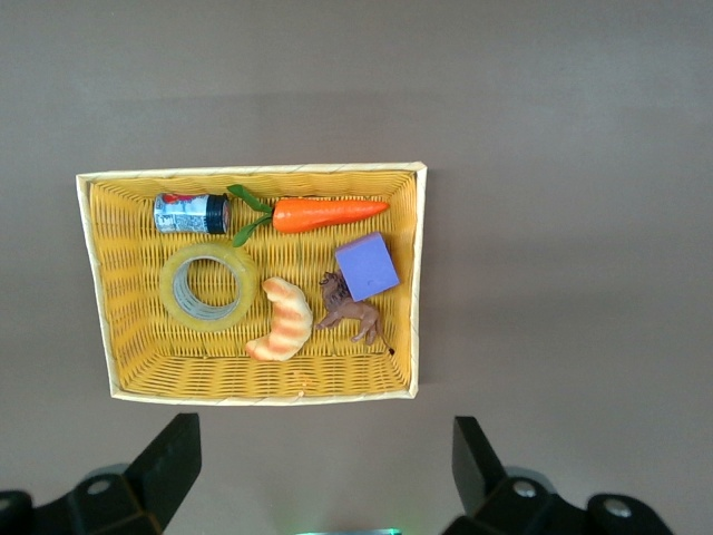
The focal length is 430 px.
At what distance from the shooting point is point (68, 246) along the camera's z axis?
55.6 cm

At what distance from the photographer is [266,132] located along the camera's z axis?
1.750 ft

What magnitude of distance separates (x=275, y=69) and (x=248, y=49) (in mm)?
38

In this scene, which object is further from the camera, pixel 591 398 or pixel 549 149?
pixel 591 398

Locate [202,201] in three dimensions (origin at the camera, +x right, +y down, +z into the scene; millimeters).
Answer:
(-184, -80, 503)

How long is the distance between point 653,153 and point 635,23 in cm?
15.9

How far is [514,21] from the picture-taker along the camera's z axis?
20.26 inches

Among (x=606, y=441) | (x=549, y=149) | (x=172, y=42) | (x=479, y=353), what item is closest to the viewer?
(x=172, y=42)

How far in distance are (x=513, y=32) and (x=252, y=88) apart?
0.323 metres

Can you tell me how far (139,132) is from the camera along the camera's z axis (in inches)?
20.80

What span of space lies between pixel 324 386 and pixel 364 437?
0.442 ft

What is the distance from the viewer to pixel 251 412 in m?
0.620

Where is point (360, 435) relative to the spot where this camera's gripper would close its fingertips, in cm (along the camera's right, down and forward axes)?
(1.2, 18.5, 47.0)

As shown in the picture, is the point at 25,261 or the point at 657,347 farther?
the point at 657,347

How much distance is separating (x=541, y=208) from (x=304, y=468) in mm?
503

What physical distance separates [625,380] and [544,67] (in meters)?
0.454

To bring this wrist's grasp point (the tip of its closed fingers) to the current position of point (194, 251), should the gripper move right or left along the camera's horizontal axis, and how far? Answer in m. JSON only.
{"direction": "left", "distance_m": 0.184}

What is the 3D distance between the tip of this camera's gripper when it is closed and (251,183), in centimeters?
39.3

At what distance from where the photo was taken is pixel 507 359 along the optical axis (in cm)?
61.3

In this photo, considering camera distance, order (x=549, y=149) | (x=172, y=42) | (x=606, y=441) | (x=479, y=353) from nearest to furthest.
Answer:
1. (x=172, y=42)
2. (x=549, y=149)
3. (x=479, y=353)
4. (x=606, y=441)

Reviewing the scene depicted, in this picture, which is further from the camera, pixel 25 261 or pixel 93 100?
pixel 25 261

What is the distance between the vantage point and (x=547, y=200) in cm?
56.4

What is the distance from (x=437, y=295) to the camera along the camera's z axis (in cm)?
58.8

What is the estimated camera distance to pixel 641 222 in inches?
22.63

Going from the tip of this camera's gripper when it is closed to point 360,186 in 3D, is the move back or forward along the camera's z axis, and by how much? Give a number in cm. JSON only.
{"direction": "forward", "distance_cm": 36.2}

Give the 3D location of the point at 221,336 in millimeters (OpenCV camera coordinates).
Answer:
(-189, 91, 589)

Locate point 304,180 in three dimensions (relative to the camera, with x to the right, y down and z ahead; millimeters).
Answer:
(-63, -104, 502)
